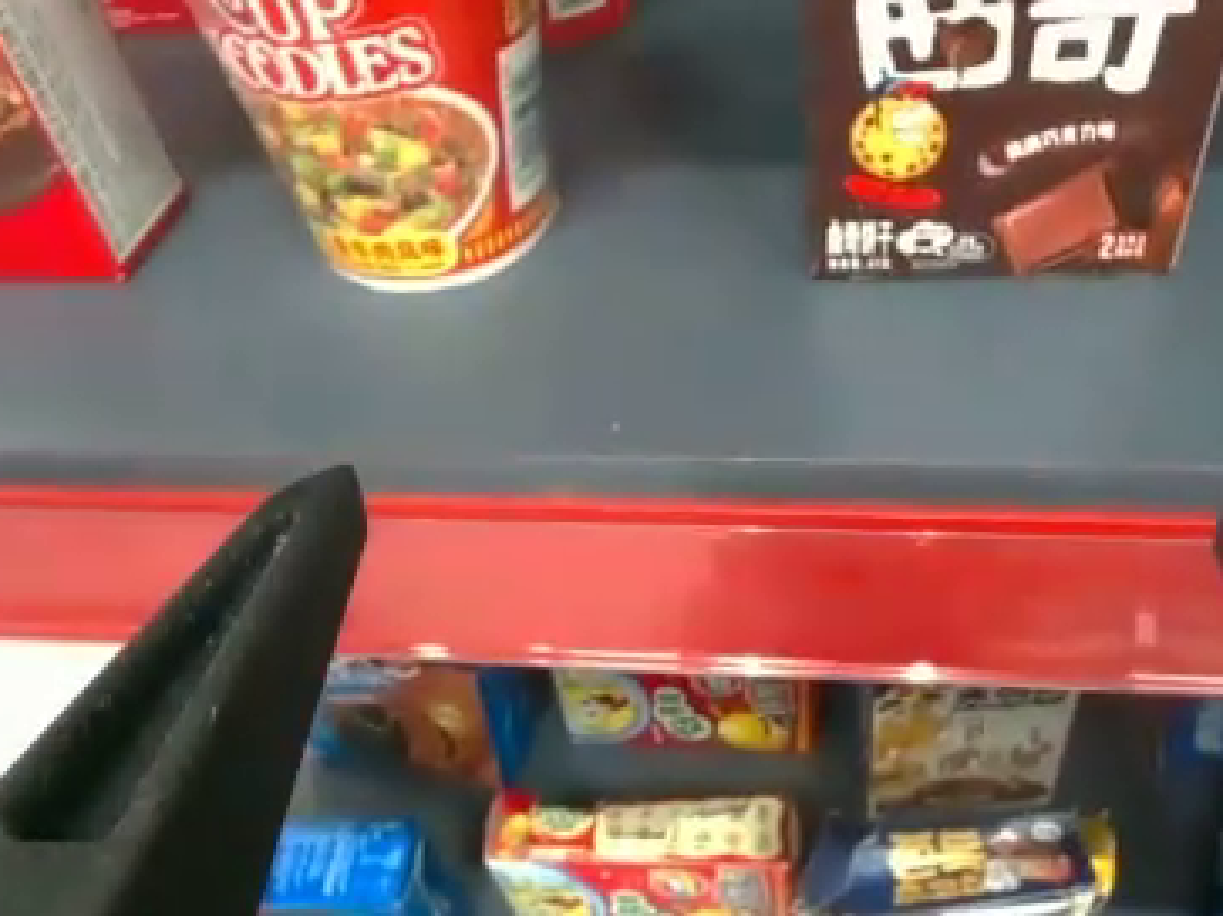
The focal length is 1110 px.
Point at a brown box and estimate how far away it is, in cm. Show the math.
Pixel: (1025, 106)
Endpoints: (810, 116), (1214, 116)
Apparent span = 1214 − 810 = 404 px
Physical span ≈ 8.2 cm
Distance from the camera = focal length × physical span / apparent span = 1110 × 8.2 / 404 = 22.5 cm
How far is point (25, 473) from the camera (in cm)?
25.0
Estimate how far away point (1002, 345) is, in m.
0.24
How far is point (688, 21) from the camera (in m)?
0.36
